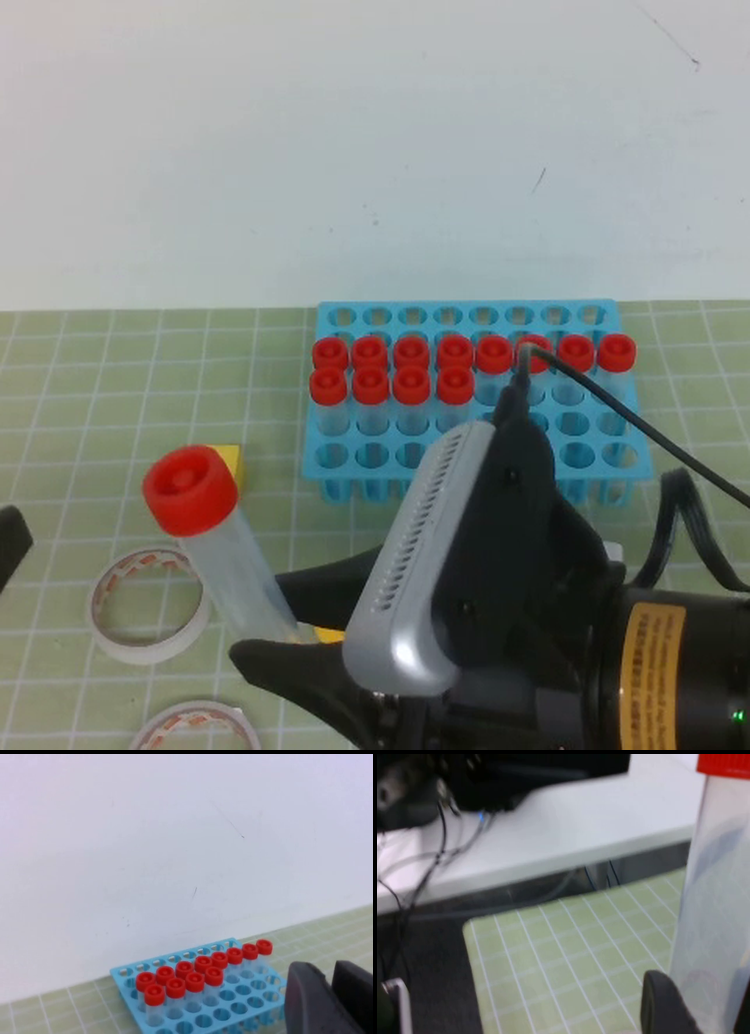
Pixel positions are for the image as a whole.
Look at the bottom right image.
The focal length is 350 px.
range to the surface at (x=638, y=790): 75.5 cm.
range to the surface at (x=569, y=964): 53.0 cm.
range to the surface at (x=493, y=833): 65.2 cm.
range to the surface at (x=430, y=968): 129.7 cm.
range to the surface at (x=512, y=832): 65.1 cm.
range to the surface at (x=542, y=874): 60.9 cm.
